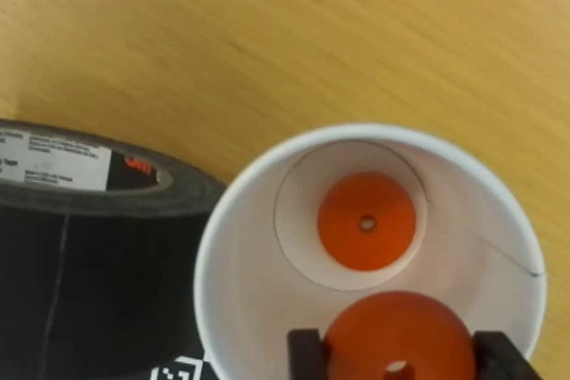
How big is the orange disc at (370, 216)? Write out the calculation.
Physical span ≈ 3.8 cm
Opposite edges: (331, 256), (401, 186)
Span in pixels = √((401 − 331)² + (256 − 186)²) = 99 px
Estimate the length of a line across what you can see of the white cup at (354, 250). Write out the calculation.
Physical span ≈ 8.1 cm
Opposite edges: (195, 273), (531, 226)
Span in pixels = √((531 − 195)² + (273 − 226)²) = 339 px
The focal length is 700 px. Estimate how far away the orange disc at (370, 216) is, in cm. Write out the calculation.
Distance from the camera = focal length × physical span / span in pixels = 700 × 3.8 / 99 = 26.9 cm
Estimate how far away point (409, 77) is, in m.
0.260
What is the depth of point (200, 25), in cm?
26.0
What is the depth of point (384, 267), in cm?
27.5
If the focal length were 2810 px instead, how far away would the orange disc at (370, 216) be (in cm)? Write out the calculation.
Distance from the camera = focal length × physical span / span in pixels = 2810 × 3.8 / 99 = 107.9 cm
